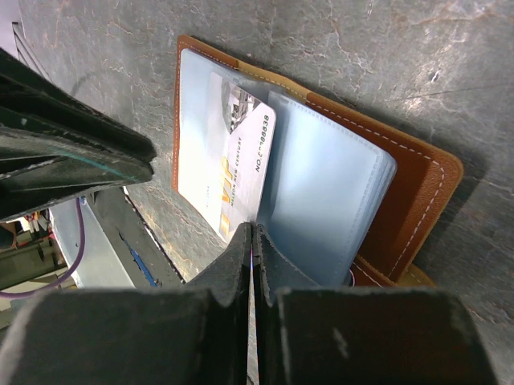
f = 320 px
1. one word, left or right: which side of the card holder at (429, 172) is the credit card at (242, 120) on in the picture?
left
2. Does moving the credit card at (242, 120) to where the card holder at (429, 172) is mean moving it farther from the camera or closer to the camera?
closer
